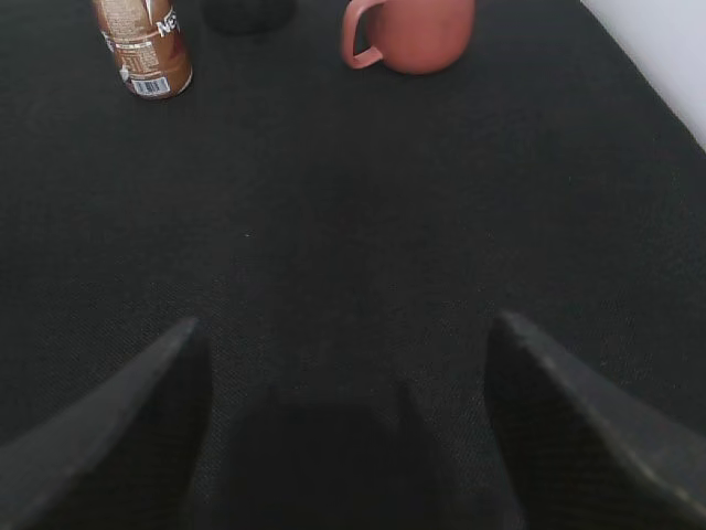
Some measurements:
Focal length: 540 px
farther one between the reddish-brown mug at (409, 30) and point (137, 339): the reddish-brown mug at (409, 30)
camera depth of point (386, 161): 35.8 cm
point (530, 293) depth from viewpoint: 29.0 cm
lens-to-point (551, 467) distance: 8.9 cm
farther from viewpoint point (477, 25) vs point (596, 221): point (477, 25)
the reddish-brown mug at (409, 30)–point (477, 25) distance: 10.8 cm
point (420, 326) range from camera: 28.0 cm
